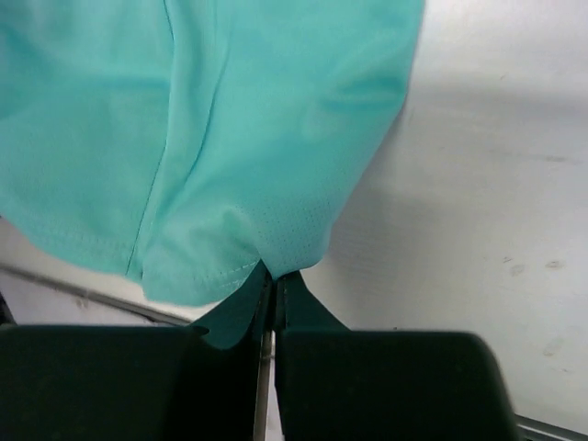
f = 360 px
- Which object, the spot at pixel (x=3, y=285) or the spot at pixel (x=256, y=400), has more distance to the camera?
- the spot at pixel (x=3, y=285)
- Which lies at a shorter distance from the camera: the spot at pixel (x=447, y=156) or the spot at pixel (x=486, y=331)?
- the spot at pixel (x=447, y=156)
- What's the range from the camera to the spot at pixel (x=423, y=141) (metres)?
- 0.157 m
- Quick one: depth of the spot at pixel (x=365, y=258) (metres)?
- 0.193 m
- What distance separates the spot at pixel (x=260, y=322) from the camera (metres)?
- 0.083 m
